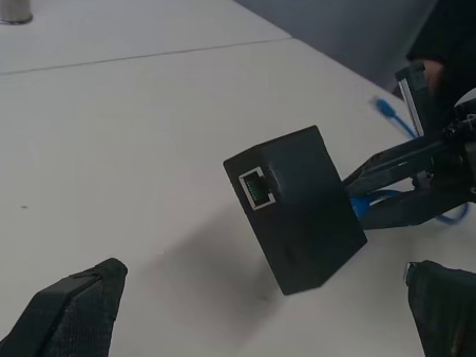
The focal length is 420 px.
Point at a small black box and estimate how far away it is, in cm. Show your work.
Location: (288, 187)
Edge pixels: (268, 141), (328, 277)
Span in the image = sqrt((328 - 268)**2 + (277 - 141)**2) = 149 px
True span ~ 5.7 cm
Depth = focal length * true span / span in the image = 420 * 5.7 / 149 = 16.1 cm
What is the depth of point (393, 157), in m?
0.197
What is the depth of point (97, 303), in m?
0.085
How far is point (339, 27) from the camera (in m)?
0.839
